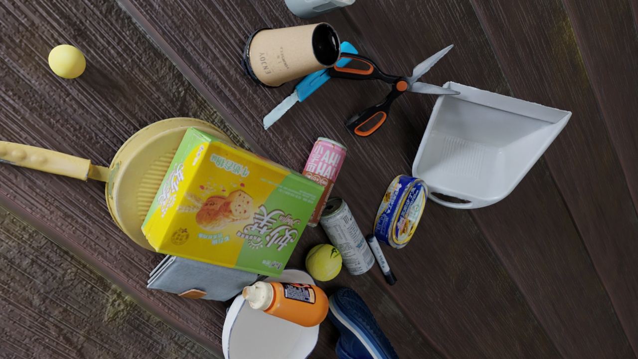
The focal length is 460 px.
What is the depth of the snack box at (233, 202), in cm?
64.0
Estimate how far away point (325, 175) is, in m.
0.753
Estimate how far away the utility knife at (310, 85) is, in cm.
77.1
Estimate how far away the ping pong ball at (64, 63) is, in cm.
56.1
